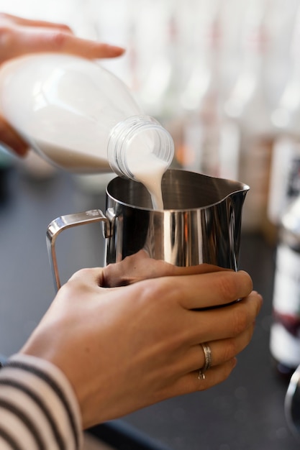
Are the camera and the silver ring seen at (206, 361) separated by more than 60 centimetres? no
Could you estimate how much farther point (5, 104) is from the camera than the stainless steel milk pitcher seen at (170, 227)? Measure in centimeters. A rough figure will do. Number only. 21
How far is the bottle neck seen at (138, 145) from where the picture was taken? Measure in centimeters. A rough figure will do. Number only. 50
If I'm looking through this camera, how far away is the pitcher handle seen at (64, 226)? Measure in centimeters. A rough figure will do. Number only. 47
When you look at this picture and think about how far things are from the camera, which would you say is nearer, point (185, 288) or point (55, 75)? point (185, 288)
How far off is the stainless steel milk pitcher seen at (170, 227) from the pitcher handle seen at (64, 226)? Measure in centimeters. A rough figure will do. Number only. 6
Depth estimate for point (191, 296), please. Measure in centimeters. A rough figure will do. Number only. 46
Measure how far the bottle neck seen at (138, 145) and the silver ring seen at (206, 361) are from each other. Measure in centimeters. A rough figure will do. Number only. 14
